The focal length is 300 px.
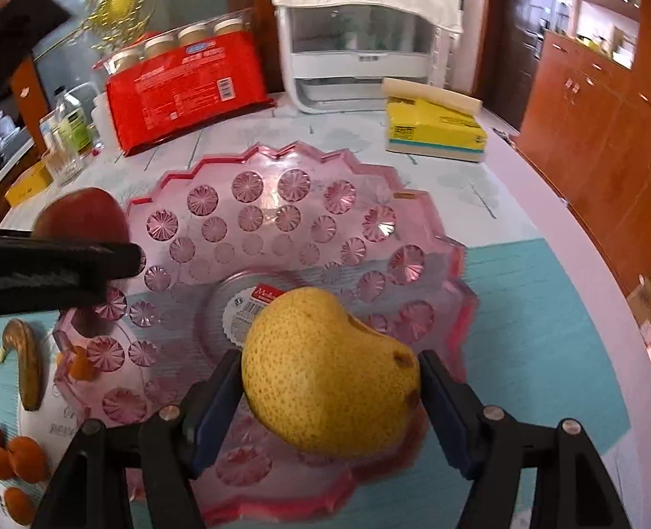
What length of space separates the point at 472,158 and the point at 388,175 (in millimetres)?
217

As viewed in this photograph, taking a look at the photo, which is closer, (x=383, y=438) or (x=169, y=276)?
(x=383, y=438)

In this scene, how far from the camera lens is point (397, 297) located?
183 mm

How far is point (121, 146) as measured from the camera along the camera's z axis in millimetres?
410

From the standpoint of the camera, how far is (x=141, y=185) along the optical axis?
35.7 centimetres

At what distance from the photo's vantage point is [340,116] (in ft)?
1.47

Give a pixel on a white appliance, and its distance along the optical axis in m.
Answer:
(359, 61), 0.372 m

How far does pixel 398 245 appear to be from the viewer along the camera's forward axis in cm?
20.1

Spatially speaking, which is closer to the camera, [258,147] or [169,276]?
[169,276]

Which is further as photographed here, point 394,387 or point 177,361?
point 177,361

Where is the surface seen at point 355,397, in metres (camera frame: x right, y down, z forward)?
(0.009, 0.041, 0.083)

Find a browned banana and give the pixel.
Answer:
(28, 368)

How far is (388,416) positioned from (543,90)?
218.9 centimetres

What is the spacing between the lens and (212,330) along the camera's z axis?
21.0cm

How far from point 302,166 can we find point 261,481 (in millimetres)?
234

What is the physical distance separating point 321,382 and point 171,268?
0.643 ft

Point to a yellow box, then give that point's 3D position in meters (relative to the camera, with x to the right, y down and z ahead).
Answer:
(431, 131), at (0.133, -0.172, 0.330)

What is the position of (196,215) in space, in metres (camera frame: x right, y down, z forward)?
(-0.116, -0.045, 0.243)

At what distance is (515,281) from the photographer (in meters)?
0.23

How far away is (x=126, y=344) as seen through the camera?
0.552 ft
